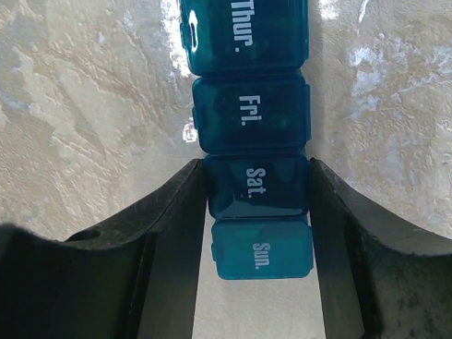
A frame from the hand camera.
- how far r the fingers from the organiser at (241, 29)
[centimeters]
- 5.8 centimetres.
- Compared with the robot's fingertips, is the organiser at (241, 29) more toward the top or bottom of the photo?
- Top.
